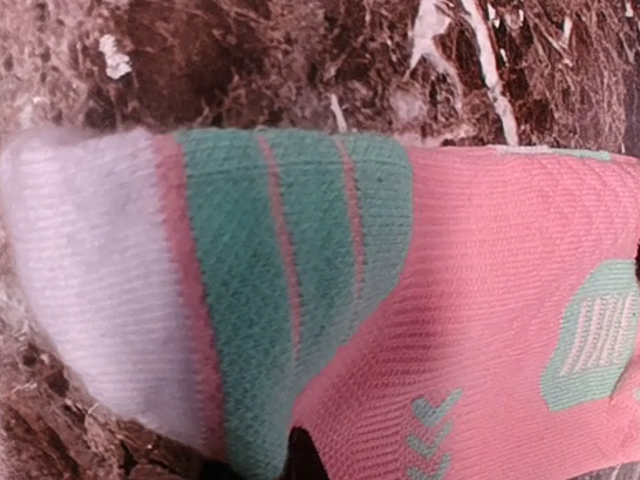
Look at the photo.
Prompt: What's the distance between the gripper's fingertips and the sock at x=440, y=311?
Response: Approximately 46 millimeters

